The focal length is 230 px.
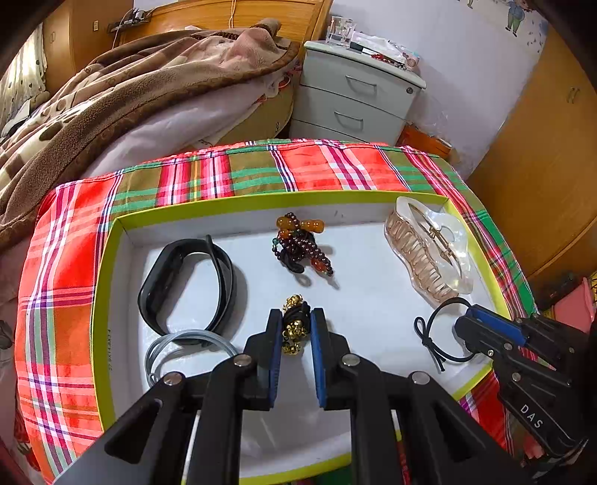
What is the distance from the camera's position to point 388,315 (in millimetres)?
143

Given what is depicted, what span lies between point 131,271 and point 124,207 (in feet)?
0.201

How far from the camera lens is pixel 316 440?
0.096m

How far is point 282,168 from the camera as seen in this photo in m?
0.197

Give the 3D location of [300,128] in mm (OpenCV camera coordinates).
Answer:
(18, -466, 746)

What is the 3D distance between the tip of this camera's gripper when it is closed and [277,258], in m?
0.041

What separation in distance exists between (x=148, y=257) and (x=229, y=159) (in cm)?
11.6

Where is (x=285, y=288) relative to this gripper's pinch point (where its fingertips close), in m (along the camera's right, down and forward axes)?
(-0.006, -0.015, 0.011)

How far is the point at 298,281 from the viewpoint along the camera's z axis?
0.145m

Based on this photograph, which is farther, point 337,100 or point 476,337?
point 337,100

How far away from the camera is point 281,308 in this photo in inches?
5.26

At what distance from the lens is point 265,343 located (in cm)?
8.5

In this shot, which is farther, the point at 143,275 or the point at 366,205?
the point at 366,205

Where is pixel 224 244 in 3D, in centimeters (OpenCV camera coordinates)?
(-4.7, -0.8, 14.9)

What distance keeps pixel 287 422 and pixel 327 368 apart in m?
0.060

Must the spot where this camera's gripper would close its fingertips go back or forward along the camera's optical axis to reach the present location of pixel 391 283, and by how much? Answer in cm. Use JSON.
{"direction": "forward", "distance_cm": 2.6}

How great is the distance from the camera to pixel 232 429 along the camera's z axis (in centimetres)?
4.5

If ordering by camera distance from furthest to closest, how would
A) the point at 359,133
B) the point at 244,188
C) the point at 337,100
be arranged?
the point at 359,133 > the point at 337,100 > the point at 244,188

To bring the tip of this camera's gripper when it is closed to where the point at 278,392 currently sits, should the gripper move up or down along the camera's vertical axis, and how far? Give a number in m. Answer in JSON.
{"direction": "down", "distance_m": 0.038}

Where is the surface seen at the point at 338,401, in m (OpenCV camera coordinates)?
(0.014, 0.046, 0.062)

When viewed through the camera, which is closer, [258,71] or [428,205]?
[428,205]

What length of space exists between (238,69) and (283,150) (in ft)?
1.275

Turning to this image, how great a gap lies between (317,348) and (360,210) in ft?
0.387

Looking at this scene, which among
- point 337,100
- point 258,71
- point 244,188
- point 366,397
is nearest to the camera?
point 366,397

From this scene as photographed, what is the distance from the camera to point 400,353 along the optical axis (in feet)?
0.425

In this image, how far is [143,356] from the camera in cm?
10.3

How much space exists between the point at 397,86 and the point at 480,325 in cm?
73.4
